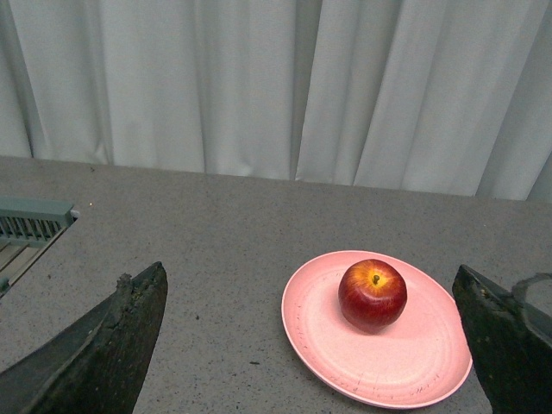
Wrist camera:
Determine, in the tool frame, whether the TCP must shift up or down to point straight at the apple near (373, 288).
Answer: You'd move down.
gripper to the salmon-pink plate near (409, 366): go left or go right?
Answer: Right, as far as I can tell.
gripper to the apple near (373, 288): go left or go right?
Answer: Right, as far as I can tell.
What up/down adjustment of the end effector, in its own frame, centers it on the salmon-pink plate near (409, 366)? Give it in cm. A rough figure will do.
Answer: Go 28 cm down.
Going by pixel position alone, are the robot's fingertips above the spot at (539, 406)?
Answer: Yes.
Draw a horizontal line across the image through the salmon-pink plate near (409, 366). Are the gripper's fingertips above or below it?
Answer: The gripper's fingertips appear above the salmon-pink plate near (409, 366) in the image.
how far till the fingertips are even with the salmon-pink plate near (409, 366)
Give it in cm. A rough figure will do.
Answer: Looks like 17 cm.
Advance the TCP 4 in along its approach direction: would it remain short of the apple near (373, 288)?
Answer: Yes.
